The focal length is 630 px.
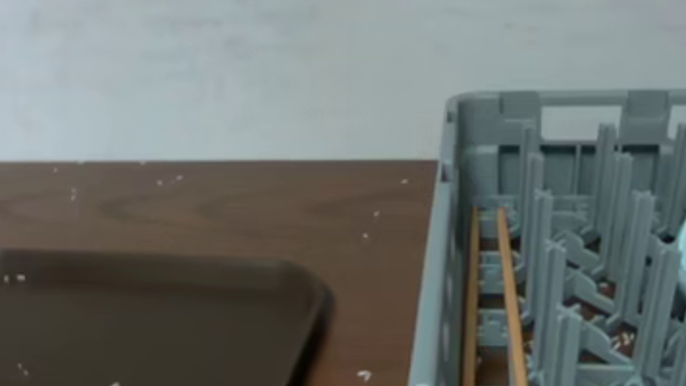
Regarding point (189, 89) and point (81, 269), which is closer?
point (81, 269)

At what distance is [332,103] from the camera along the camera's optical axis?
622 millimetres

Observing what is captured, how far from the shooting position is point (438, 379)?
21.6 cm

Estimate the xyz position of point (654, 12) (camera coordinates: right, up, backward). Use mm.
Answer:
(268, 155, -525)

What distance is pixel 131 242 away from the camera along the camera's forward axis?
0.53 meters

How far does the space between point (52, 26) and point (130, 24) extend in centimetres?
8.0

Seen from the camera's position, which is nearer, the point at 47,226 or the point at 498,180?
the point at 498,180

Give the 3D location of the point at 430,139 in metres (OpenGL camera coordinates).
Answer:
(0.088, 0.051, -0.616)

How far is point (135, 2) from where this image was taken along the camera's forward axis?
620mm

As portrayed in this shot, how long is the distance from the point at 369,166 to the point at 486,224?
0.19 m

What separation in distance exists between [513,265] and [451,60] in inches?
9.38

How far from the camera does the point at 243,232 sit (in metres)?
0.53

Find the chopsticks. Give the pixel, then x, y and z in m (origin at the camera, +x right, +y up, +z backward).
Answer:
[513,342], at (0.096, -0.084, -0.338)

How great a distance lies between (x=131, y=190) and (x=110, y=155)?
91mm

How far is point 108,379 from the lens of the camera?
372 mm

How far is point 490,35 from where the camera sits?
562 mm

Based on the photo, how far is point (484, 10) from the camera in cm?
55.5

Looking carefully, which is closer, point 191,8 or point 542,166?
point 542,166
